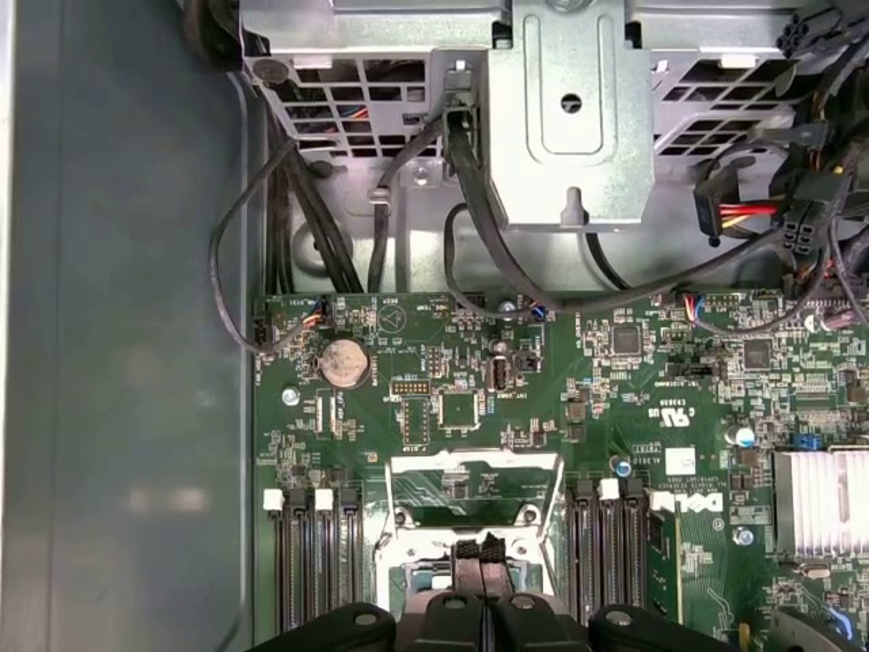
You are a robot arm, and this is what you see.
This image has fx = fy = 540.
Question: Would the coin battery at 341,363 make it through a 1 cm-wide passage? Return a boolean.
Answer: False

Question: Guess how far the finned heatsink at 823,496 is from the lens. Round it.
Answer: About 22 cm

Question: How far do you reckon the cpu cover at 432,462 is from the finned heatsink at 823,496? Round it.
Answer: About 16 cm

